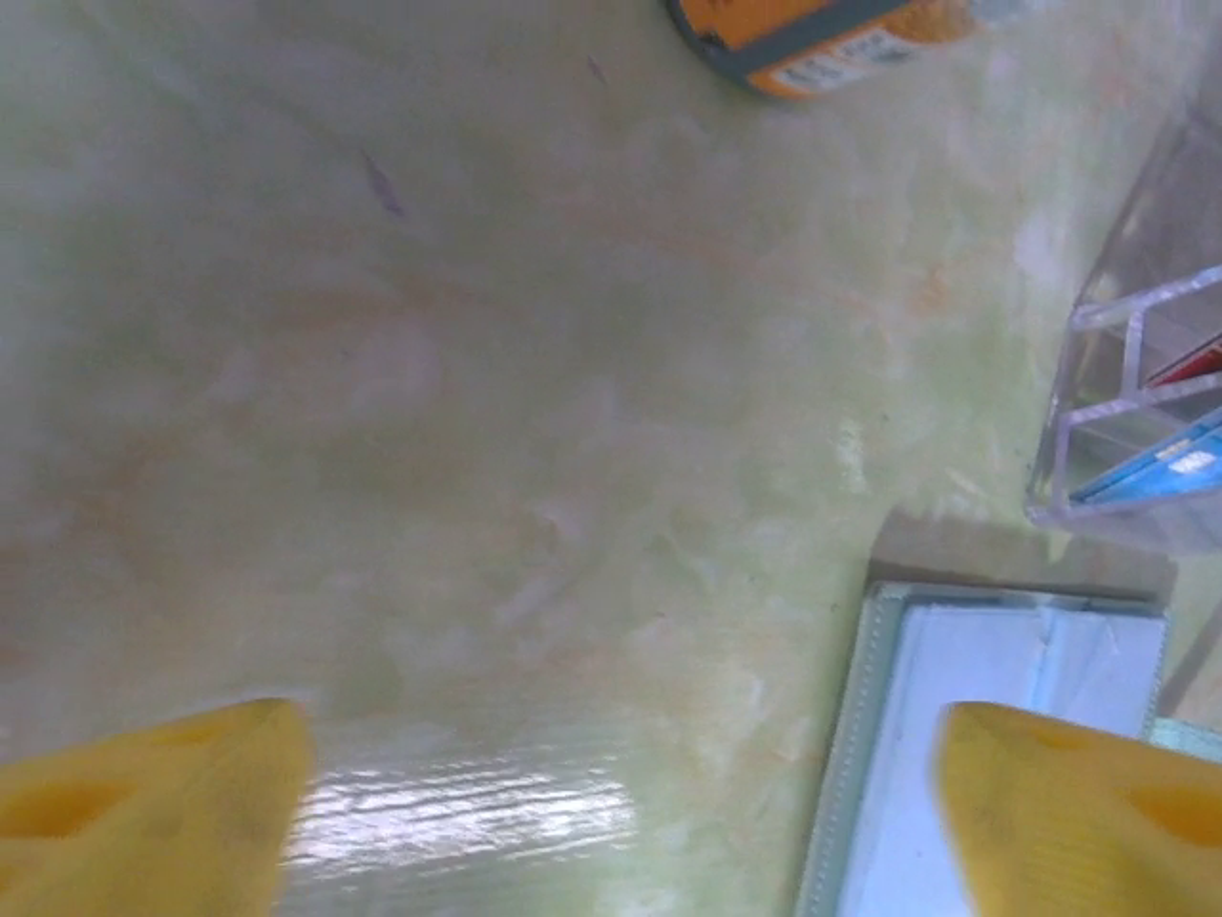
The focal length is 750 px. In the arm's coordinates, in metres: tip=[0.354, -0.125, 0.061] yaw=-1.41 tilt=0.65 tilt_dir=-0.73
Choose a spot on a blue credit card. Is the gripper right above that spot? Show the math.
Blue credit card: at (1186, 463)
Going straight down, the gripper lands at: (485, 593)
Offset right in the picture ≈ 0.185 m
Offset up in the picture ≈ 0.019 m
Picture right, in the arm's axes = (cos(yaw), sin(yaw)) = (cos(-1.41), sin(-1.41)) = (0.160, -0.987)
Picture up, in the arm's axes = (-sin(yaw), cos(yaw)) = (0.987, 0.160)
Move = offset right × picture right + offset up × picture up = 0.185 × (0.160, -0.987) + 0.019 × (0.987, 0.160) = (0.048, -0.180) m
Target = tip + move = (0.354, -0.125) + (0.048, -0.180) = (0.402, -0.305) m
Length of the move = √(0.048² + (-0.180)²) = 0.186 m
Lined up (within 0.02 m)? 0.186 ≥ 0.02, so no
